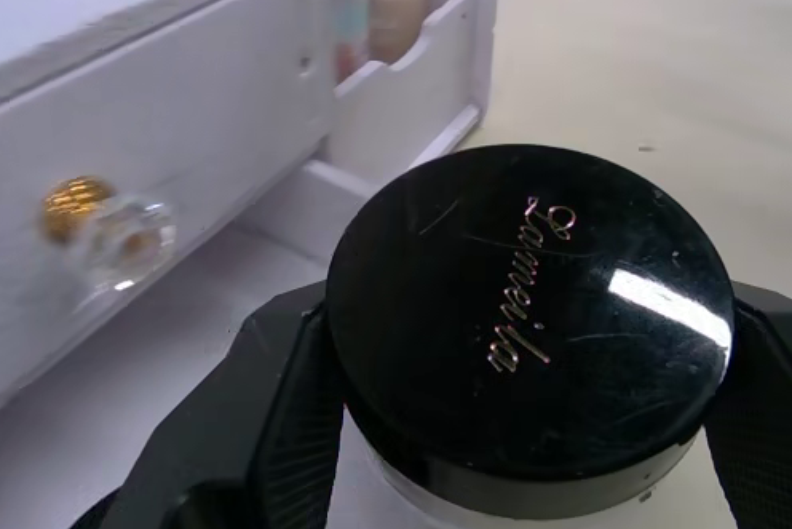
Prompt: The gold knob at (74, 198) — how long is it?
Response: 1.3 cm

